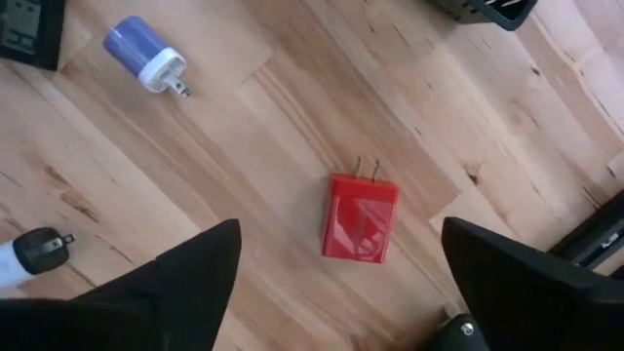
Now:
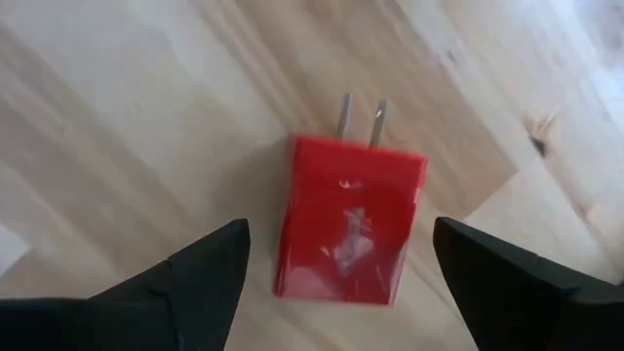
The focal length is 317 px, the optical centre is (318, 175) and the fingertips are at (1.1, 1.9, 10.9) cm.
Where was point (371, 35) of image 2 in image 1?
[372, 121]
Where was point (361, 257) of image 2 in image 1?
[367, 239]
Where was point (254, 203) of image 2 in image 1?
[311, 211]
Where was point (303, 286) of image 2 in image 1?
[338, 250]
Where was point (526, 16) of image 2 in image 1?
[462, 109]
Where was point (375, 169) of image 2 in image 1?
[372, 195]
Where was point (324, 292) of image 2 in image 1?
[347, 255]
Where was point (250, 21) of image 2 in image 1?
[310, 117]
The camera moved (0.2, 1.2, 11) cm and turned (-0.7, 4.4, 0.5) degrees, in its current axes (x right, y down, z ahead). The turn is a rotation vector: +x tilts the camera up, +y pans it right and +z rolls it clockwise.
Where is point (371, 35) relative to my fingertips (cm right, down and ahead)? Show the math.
Same point in image 1: (372, 121)
Lens distortion: small
Without the rotation = (372, 121) rotated by (0.7, -4.4, -0.5) degrees = (347, 117)
Shift in y = 117 - 35 = 82 px
Pixels from centre = 117 - 175 = -58 px
Depth = (focal length * move down - pixels from centre * move ahead) / shift = (317 * 1.2 - (-58) * 11) / 82 = (380.4 - (-638)) / 82 = 1018.4 / 82 = 12.4 cm
Right of the camera = (x - centre x) * depth / focal length = (371 - 318) * 12.4 / 317 = 2.1 cm
Down from the camera = (y - centre y) * depth / focal length = (35 - 175) * 12.4 / 317 = -5.5 cm
Offset = (right, down, depth) - fingertips = (2.1, -5.5, 12.4) - (1.1, 1.9, 10.9) = (1.0, -7.4, 1.5) cm
Is that point where the fingertips would close? no
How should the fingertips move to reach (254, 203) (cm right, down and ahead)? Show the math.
Same point in image 1: (311, 211)
Lens distortion: small
Without the rotation = (311, 211) rotated by (0.7, -4.4, -0.5) degrees = (287, 207)
Shift in x = 287 - 254 = 33 px
Pixels from centre = 287 - 318 = -31 px
Depth = (focal length * move right - pixels from centre * move ahead) / shift = (317 * 0.2 - (-31) * 11) / 33 = (63.4 - (-341)) / 33 = 404.4 / 33 = 12.3 cm
Right of the camera = (x - centre x) * depth / focal length = (254 - 318) * 12.3 / 317 = -2.5 cm
Down from the camera = (y - centre y) * depth / focal length = (203 - 175) * 12.3 / 317 = 1.1 cm
Offset = (right, down, depth) - fingertips = (-2.5, 1.1, 12.3) - (1.1, 1.9, 10.9) = (-3.6, -0.8, 1.4) cm
Is that point where the fingertips would close? maybe
